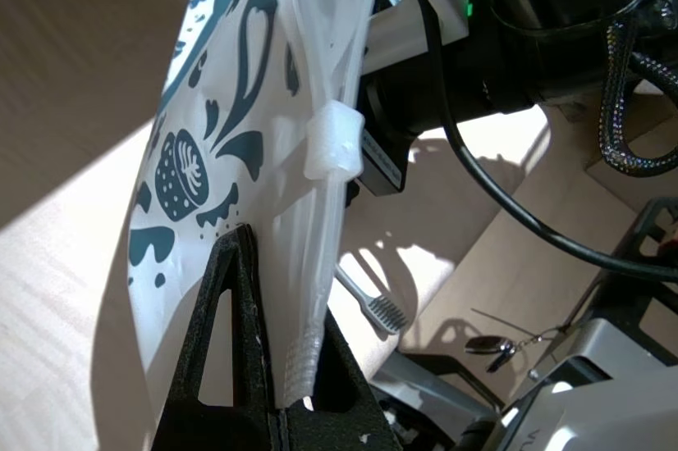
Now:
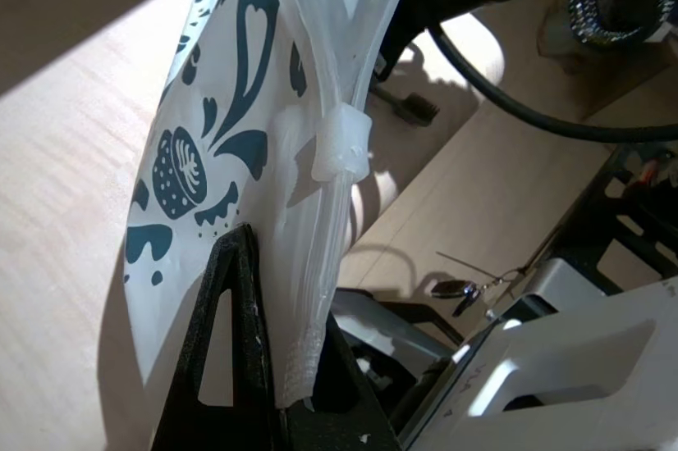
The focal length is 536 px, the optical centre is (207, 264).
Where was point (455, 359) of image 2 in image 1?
[503, 422]
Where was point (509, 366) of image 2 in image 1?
[567, 433]
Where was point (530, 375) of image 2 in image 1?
[591, 444]
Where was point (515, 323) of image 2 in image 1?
[565, 387]
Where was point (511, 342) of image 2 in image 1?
[566, 408]
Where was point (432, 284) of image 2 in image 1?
[451, 332]
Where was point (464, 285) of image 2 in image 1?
[500, 342]
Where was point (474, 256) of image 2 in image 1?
[490, 303]
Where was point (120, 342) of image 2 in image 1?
hidden
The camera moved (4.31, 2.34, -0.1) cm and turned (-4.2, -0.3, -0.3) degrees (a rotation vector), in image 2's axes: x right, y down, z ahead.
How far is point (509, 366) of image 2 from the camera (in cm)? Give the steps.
Same point in image 1: (567, 433)
Lens distortion: small
Without the rotation = (567, 433) rotated by (4.2, 0.3, 0.3) degrees = (563, 393)
Disparity in x = 563 − 509 = 54 px
Pixels from centre = 563 − 207 = 356 px
Depth = (focal length × move right − pixels from centre × move ahead) ÷ disparity = (536 × 4.31 − 356 × (-0.1)) ÷ 54 = (2310.16 − (-35.6)) ÷ 54 = 2345.76 ÷ 54 = 43.4 cm
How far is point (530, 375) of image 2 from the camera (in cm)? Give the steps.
Same point in image 1: (591, 444)
Lens distortion: small
Without the rotation = (591, 444) rotated by (4.2, 0.3, 0.3) degrees = (586, 404)
Disparity in x = 586 − 530 = 56 px
Pixels from centre = 586 − 207 = 379 px
Depth = (focal length × move right − pixels from centre × move ahead) ÷ disparity = (536 × 4.31 − 379 × (-0.1)) ÷ 56 = (2310.16 − (-37.9)) ÷ 56 = 2348.06 ÷ 56 = 41.9 cm
